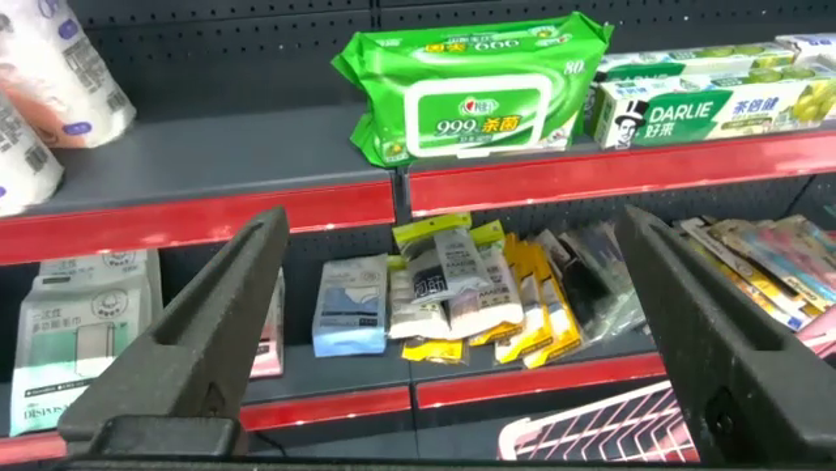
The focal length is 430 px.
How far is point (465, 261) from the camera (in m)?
0.746
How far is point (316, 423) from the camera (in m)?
0.788
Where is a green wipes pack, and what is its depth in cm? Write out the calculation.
Position in the image: (474, 89)
Edges: (368, 100), (590, 79)
Size in the image = √((590 − 368)² + (100 − 79)²) = 223 px
True size ≈ 18.9 cm
Depth = focal length × true size / size in the image = 430 × 18.9 / 223 = 36.4 cm
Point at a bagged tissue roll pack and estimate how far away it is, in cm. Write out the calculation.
Position in the image: (349, 315)
Edges: (349, 259), (349, 355)
Size in the image = 355 − 259 = 96 px
True size ≈ 18.0 cm
Depth = focal length × true size / size in the image = 430 × 18.0 / 96 = 80.6 cm
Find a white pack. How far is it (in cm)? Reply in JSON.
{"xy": [30, 168], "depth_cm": 36.2}
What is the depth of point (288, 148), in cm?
42.8
